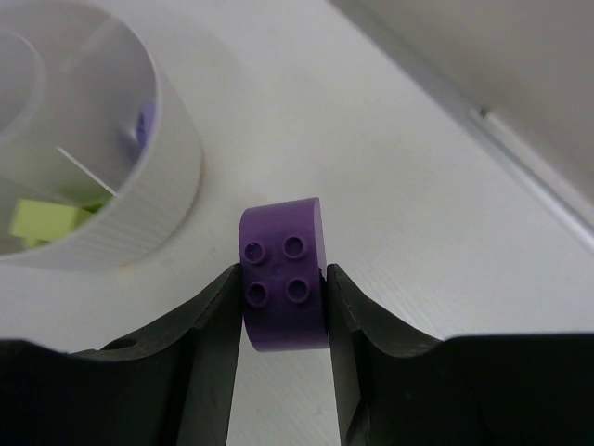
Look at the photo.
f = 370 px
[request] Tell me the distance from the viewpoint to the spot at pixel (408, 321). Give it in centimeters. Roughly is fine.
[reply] The camera is 24 centimeters from the spot at pixel (408, 321).
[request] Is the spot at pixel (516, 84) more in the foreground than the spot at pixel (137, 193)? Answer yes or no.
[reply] no
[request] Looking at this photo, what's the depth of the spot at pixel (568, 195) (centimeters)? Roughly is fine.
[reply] Depth: 26 centimeters.
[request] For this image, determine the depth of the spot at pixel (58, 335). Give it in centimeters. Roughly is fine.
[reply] Approximately 25 centimeters.
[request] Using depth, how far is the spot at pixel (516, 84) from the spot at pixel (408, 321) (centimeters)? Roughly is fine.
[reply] 19 centimeters or so.
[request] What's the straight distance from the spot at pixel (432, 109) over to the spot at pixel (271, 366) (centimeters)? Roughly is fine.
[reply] It comes to 22 centimeters.
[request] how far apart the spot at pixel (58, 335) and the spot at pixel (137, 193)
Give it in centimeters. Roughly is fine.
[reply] It's about 15 centimeters.
